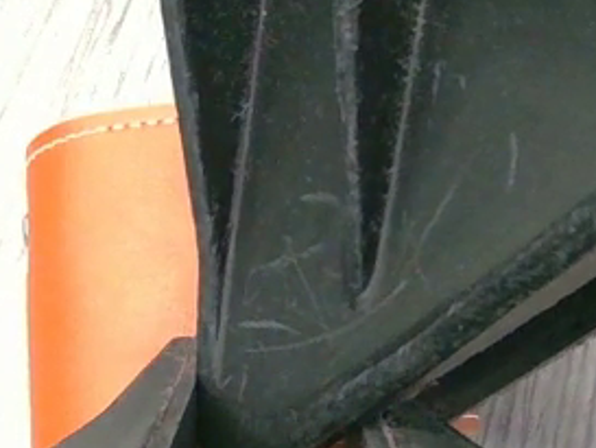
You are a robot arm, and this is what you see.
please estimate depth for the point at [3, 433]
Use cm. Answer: 17.7 centimetres
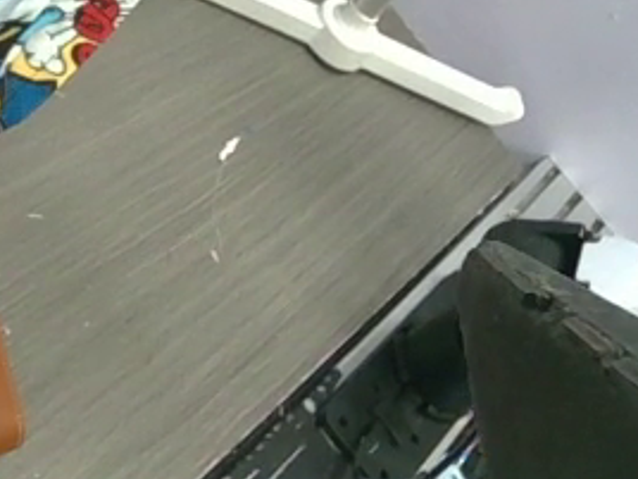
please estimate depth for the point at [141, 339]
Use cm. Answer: 60.0 centimetres
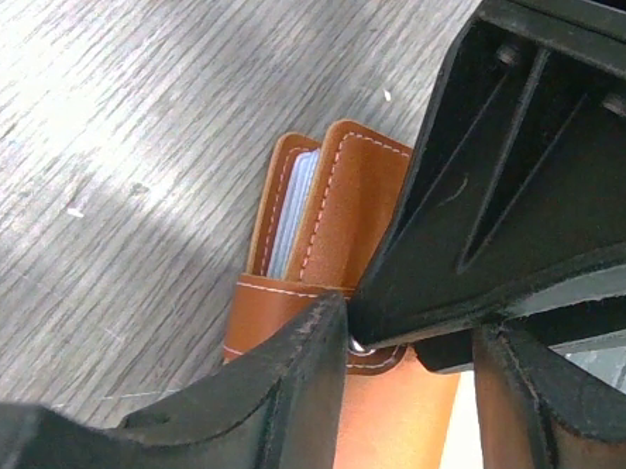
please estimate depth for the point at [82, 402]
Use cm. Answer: 15.3 centimetres
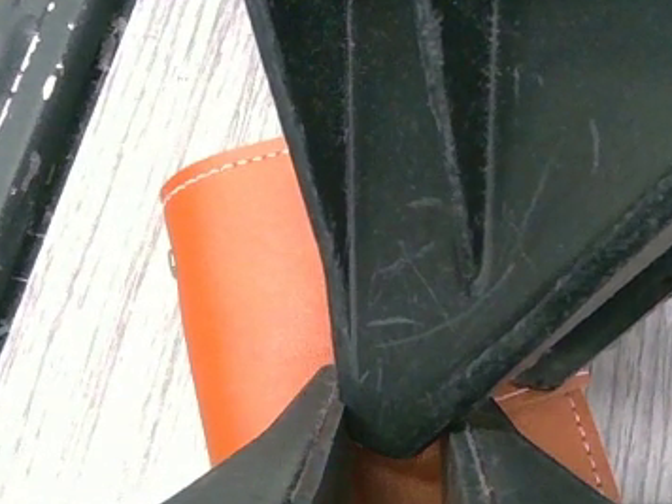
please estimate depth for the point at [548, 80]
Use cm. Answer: 8.7 centimetres
